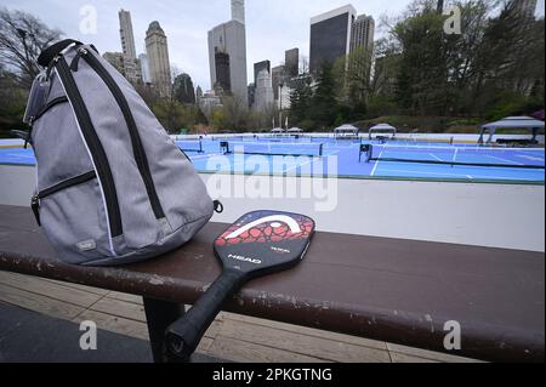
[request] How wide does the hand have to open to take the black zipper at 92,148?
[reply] 2.3 centimetres
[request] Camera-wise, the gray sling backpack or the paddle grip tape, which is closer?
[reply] The paddle grip tape
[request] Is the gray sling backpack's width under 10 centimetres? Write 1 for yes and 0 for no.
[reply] 0
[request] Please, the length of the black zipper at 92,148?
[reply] 32.7 centimetres
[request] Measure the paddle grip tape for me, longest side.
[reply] 13.4 centimetres
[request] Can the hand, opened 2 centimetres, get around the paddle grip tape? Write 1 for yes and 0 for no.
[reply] 0
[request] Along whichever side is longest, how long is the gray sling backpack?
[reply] 43.5 centimetres
